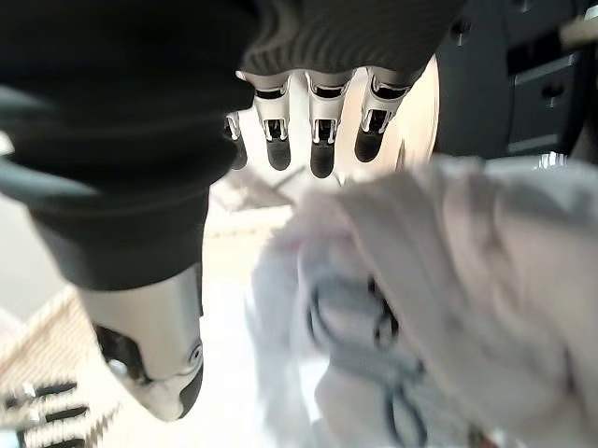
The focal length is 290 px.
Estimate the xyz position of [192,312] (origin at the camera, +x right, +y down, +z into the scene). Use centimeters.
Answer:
(-2.5, 2.0, 7.9)

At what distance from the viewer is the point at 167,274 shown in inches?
2.65

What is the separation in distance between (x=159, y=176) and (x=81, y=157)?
0.45 inches

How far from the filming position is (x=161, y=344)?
76 millimetres

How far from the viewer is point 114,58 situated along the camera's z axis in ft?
0.132

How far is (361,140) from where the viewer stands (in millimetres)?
145

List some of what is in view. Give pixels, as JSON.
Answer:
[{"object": "cloth", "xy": [448, 281]}]

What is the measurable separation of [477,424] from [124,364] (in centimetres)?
12.5

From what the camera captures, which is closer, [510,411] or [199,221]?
[199,221]

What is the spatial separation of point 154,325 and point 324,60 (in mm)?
77

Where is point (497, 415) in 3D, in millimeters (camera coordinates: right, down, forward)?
(78, 66, 108)

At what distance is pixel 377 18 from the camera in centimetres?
5.9

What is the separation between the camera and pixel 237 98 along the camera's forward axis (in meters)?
0.056

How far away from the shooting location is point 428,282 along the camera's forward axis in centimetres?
12.2

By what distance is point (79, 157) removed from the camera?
47 mm

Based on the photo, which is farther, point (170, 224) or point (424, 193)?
point (424, 193)

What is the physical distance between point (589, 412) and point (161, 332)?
14.5 cm

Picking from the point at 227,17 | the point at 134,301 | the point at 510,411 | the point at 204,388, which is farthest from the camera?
the point at 204,388
